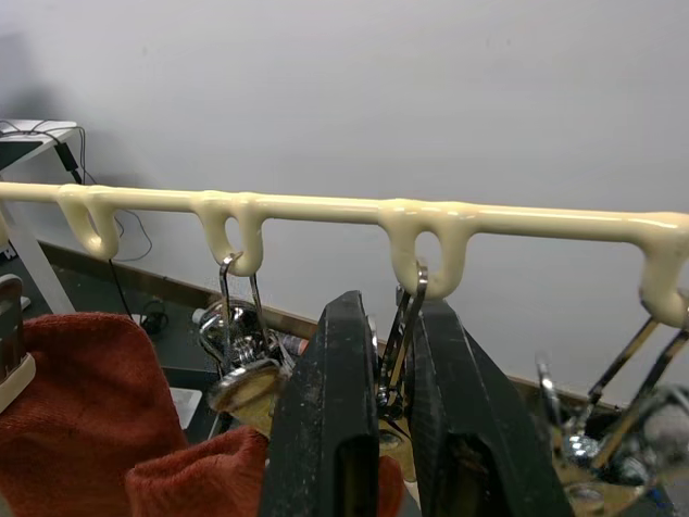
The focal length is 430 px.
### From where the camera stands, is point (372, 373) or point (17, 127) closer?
point (372, 373)

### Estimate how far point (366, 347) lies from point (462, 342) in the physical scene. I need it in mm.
around 17 mm

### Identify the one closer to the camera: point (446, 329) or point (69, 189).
point (446, 329)

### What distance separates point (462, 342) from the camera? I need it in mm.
around 74 mm

